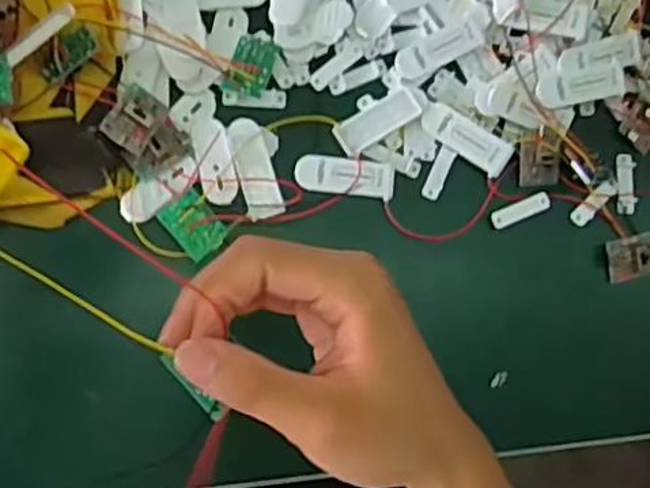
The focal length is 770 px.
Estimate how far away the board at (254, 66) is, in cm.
44.5
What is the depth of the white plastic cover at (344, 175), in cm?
44.7
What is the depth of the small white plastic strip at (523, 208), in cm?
46.4
